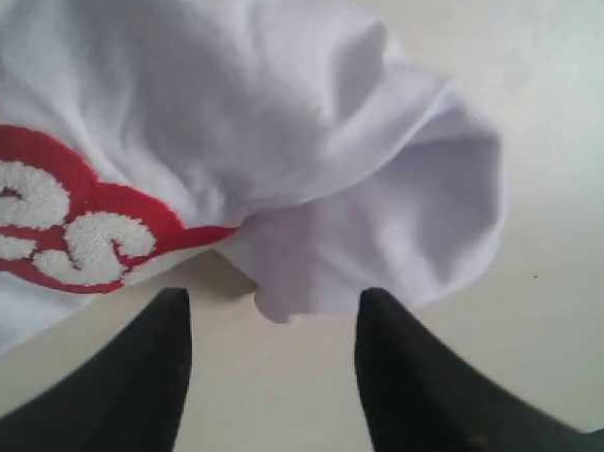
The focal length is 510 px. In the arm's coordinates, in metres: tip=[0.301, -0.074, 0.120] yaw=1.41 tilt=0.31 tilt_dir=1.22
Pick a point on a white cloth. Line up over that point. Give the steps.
White cloth: at (217, 86)
Where the gripper would land: (211, 195)
Error right in the image ≈ 0.001 m
Error up in the image ≈ 0.042 m
Image right, in the arm's axes = (cos(yaw), sin(yaw)) = (cos(1.41), sin(1.41)) = (0.160, 0.987)
Image up, in the arm's axes = (-sin(yaw), cos(yaw)) = (-0.987, 0.160)
Move = error right × image right + error up × image up = 0.001 × (0.160, 0.987) + 0.042 × (-0.987, 0.160) = (-0.041, 0.008) m
Target = tip + move = (0.301, -0.074) + (-0.041, 0.008) = (0.260, -0.066) m
Length of the move = √((-0.041)² + 0.008²) = 0.042 m
Lined up already (within 0.02 m)? 0.042 ≥ 0.02, so no
